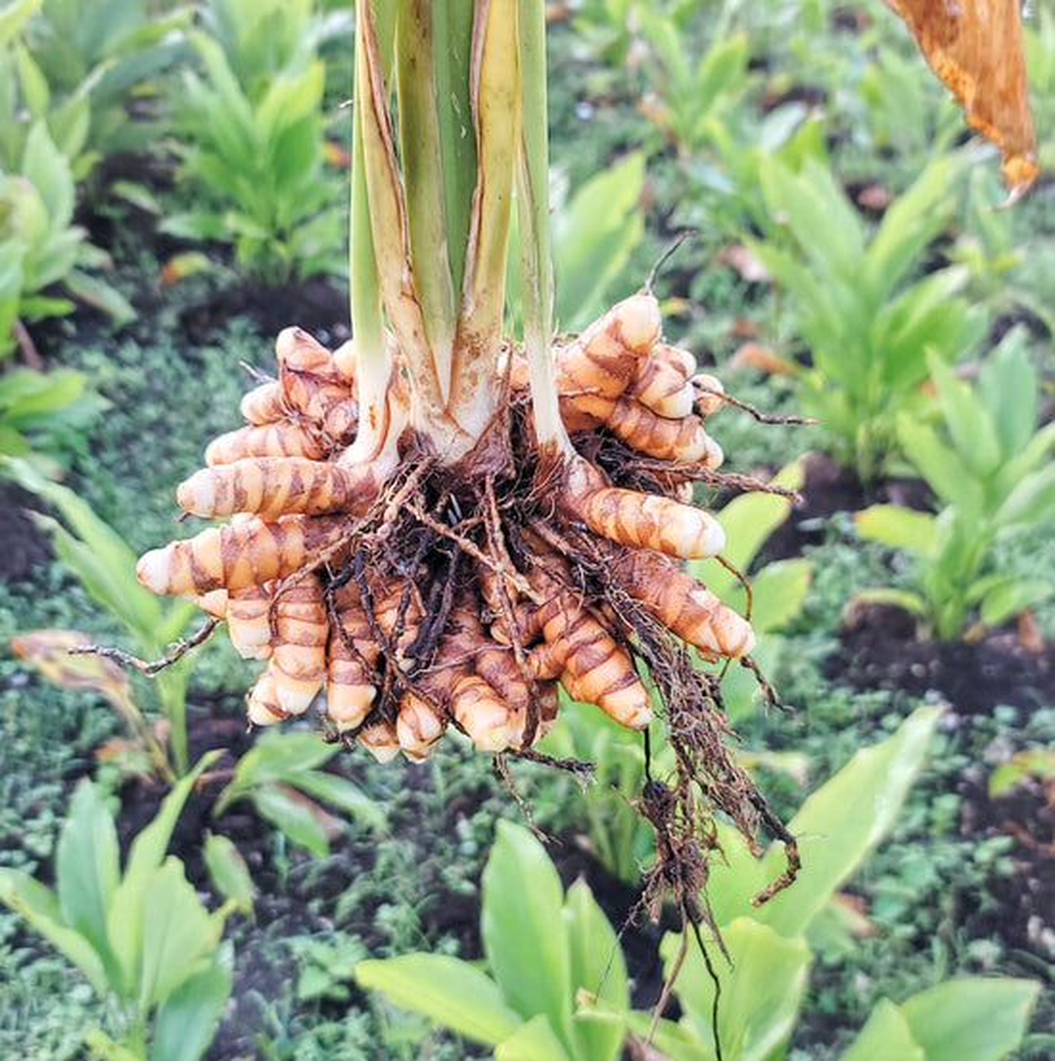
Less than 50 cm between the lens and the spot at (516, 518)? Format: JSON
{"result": false}
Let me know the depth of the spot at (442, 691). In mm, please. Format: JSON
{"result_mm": 619}
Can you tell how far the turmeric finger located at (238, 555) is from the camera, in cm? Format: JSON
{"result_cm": 61.5}
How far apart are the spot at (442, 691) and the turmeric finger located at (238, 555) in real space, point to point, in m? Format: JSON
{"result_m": 0.079}
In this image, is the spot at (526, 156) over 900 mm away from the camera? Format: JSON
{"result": false}
